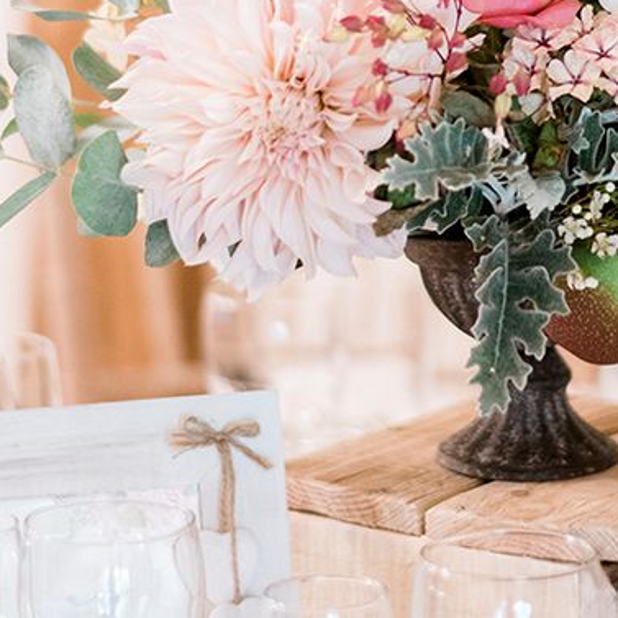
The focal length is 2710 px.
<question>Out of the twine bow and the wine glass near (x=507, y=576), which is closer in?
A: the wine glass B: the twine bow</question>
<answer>A</answer>
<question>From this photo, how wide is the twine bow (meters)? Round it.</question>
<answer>0.04 meters</answer>
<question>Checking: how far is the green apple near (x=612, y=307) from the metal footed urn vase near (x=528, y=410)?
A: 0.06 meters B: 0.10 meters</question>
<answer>B</answer>
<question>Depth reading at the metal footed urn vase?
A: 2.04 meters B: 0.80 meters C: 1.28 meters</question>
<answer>C</answer>
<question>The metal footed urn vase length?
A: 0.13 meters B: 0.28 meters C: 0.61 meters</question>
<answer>A</answer>
